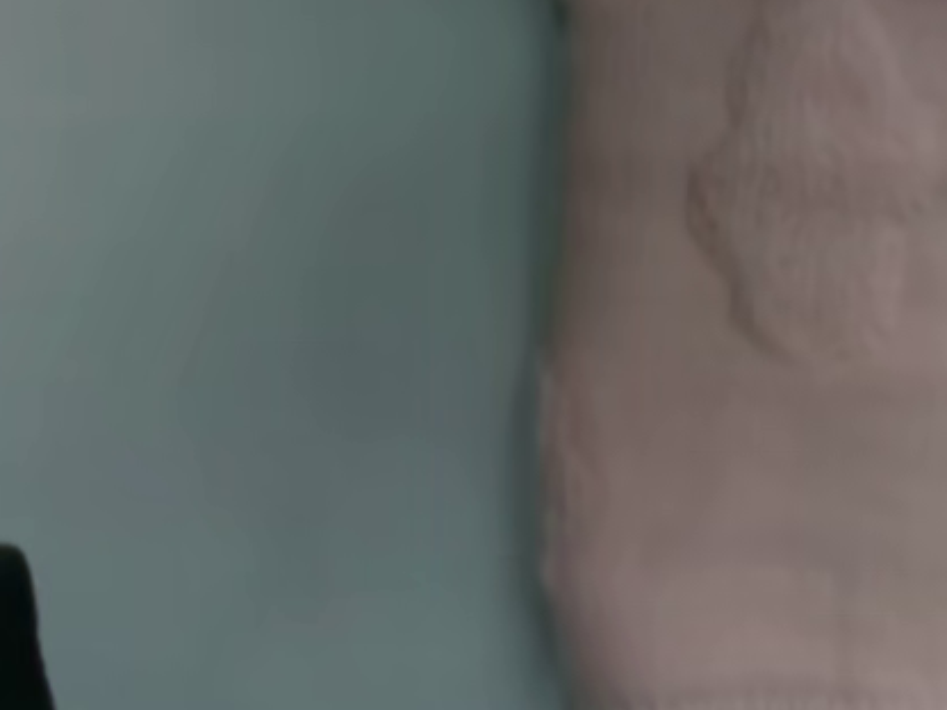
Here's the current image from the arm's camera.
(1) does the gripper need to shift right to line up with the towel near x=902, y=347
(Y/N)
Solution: Y
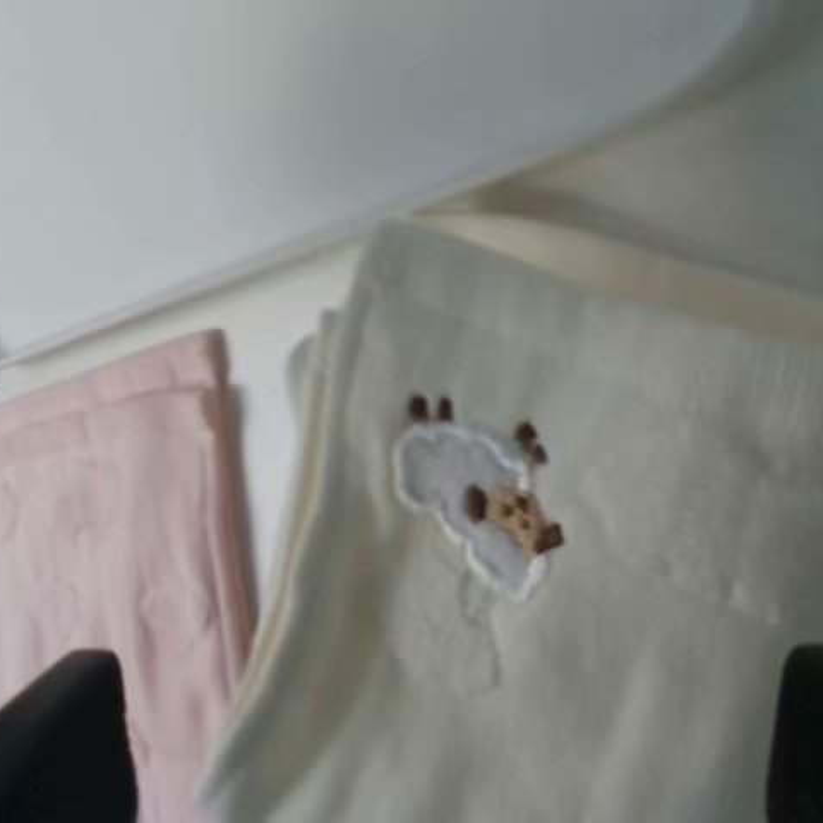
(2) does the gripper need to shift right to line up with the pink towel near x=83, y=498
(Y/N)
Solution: N
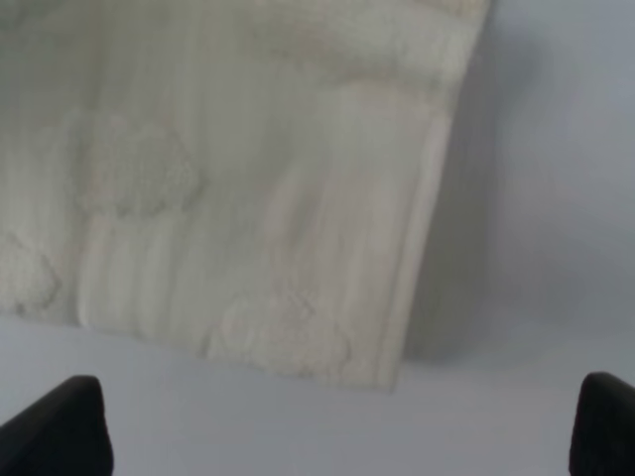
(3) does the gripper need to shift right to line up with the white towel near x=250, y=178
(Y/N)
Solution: N
